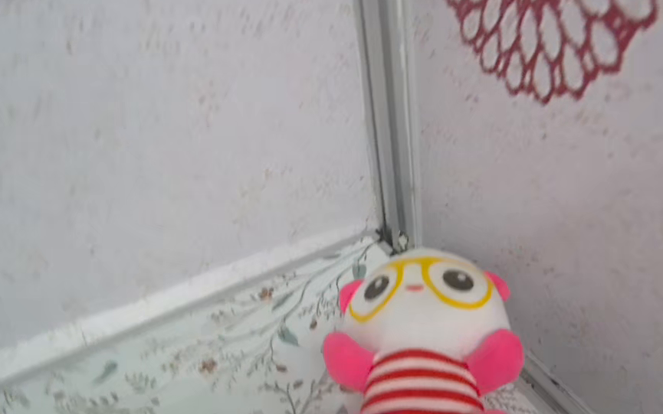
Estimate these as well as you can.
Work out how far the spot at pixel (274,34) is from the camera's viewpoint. Depth: 489 mm.
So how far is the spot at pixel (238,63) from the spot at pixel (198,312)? Looks like 217 mm.
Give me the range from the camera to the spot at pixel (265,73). The camera is 497 mm from the spot at pixel (265,73).
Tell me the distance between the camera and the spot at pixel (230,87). Estimated at 490 mm.
